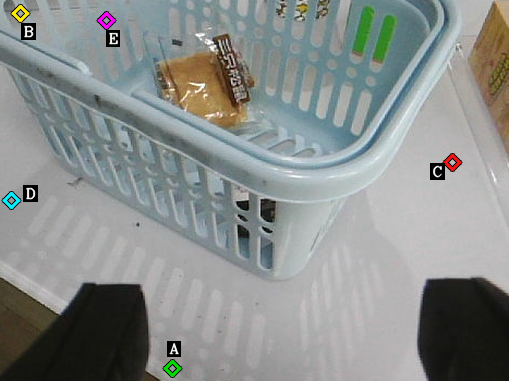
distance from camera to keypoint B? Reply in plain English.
The camera is 15.7 inches from keypoint B.
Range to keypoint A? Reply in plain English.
About 15.8 inches.
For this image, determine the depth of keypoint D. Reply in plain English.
About 18.9 inches from the camera.
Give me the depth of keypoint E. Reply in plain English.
I'd estimate 19.3 inches.
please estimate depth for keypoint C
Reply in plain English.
The camera is 20.7 inches from keypoint C.
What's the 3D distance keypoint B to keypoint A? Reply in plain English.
About 11.1 inches apart.
